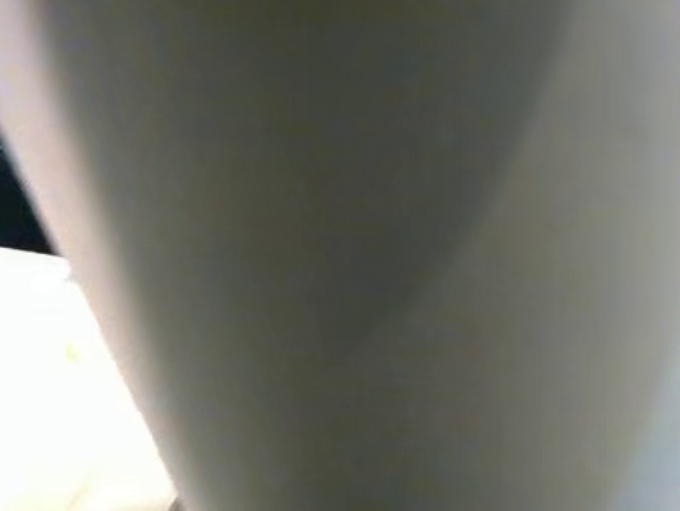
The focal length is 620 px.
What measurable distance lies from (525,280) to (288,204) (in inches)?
0.77

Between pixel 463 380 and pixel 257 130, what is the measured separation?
2.5cm

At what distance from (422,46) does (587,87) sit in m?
0.013

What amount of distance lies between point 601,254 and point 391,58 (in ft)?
0.075

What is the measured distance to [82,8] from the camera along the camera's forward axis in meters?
0.048

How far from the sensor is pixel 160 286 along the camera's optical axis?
2.13 inches

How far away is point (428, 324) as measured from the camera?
48mm

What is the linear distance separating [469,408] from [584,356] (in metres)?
0.011

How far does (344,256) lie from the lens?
4.7 centimetres

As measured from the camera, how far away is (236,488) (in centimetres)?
5.9

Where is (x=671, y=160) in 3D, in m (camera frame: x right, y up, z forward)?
(0.027, 0.008, 0.049)

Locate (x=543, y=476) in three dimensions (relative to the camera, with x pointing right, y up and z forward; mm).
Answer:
(18, -20, 53)

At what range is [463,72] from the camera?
0.142 feet

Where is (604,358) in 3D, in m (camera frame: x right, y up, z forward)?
(0.023, -0.009, 0.051)

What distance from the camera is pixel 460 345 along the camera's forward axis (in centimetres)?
4.9

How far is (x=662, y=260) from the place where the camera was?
51mm

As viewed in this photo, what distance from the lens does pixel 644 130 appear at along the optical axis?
0.154 feet
